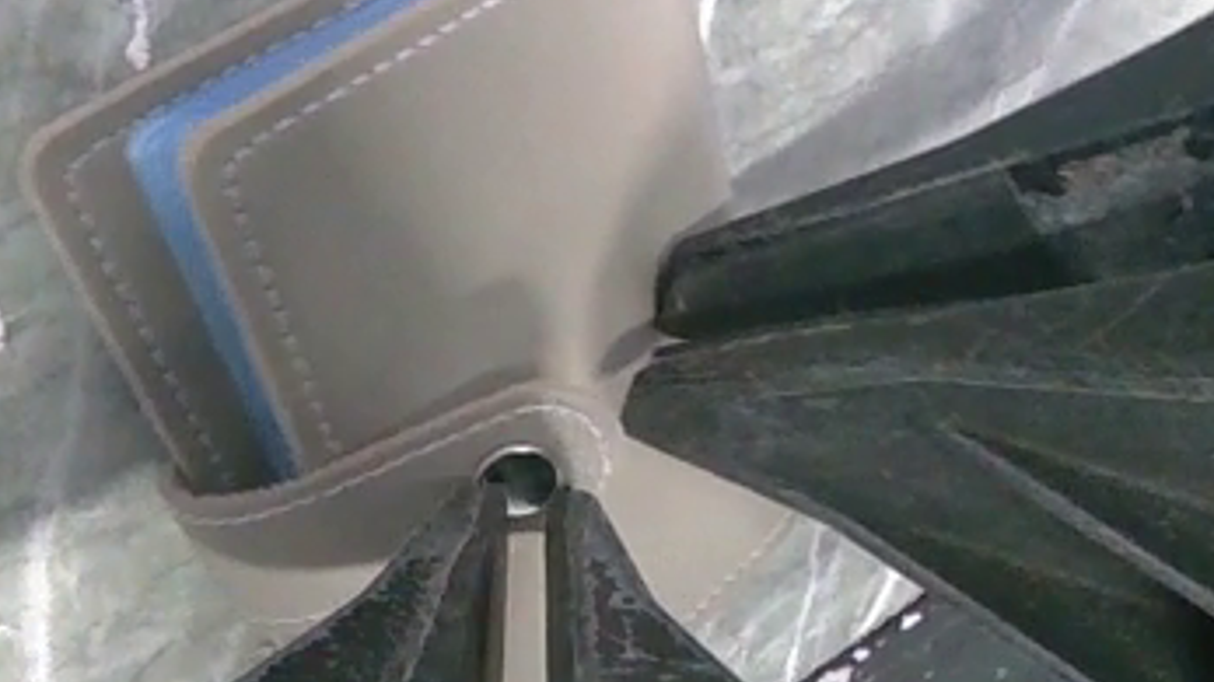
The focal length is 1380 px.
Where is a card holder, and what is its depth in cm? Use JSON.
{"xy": [428, 187], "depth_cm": 14.5}
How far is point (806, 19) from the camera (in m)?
0.198
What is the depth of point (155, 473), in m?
0.158
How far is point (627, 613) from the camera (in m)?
0.105
